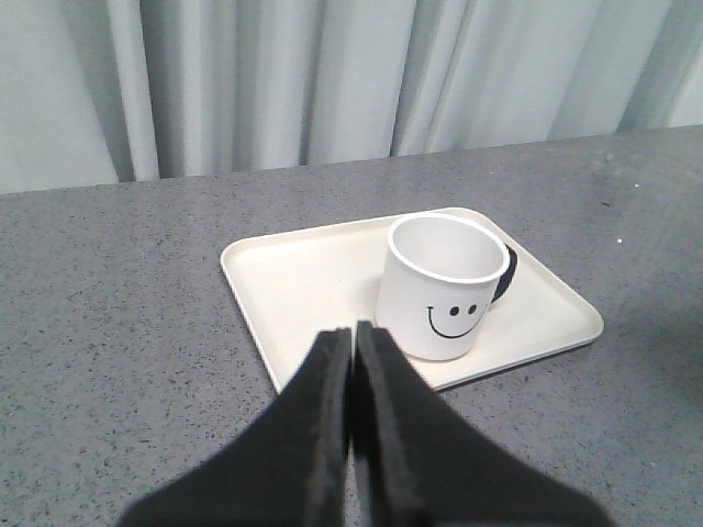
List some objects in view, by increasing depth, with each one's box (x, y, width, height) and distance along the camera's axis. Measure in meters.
white mug: [376, 212, 140, 148]; 0.370 m
white tray: [221, 208, 382, 184]; 0.472 m

